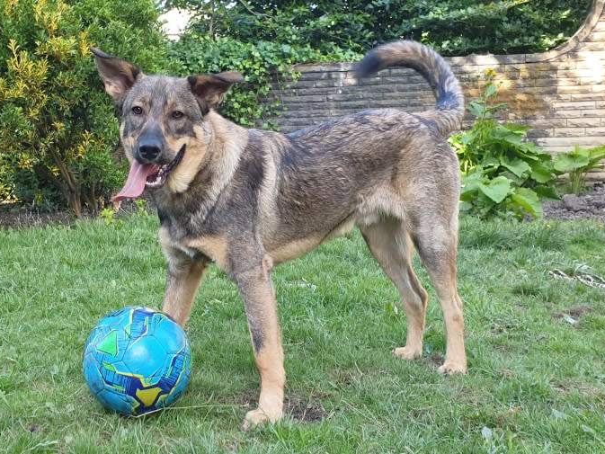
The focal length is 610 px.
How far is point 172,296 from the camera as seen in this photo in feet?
13.5

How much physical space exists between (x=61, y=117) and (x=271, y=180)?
4.80m

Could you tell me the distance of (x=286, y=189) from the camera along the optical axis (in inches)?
160

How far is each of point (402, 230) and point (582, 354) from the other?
152 cm

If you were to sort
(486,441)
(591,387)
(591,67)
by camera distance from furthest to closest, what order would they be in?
(591,67)
(591,387)
(486,441)

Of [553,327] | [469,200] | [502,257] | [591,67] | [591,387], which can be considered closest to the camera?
[591,387]

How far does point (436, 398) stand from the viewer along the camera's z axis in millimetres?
3641

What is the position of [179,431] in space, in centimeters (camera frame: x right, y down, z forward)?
(-65, 108, 320)

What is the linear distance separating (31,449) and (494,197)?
699 centimetres

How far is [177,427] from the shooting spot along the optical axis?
3.24 metres

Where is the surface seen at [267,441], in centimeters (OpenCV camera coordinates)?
(-18, 110, 313)

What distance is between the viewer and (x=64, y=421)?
324cm

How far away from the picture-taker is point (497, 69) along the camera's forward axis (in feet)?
35.6

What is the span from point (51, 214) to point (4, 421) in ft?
20.5

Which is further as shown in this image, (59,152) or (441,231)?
(59,152)

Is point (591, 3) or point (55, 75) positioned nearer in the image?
point (55, 75)

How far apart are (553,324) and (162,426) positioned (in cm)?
326

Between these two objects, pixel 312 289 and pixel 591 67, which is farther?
pixel 591 67

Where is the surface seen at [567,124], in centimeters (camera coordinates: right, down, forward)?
(463, -179, 1081)

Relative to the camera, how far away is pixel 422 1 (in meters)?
13.0

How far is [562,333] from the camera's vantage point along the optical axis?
469cm

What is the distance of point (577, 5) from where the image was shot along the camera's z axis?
1257 centimetres

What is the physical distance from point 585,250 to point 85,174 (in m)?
6.36
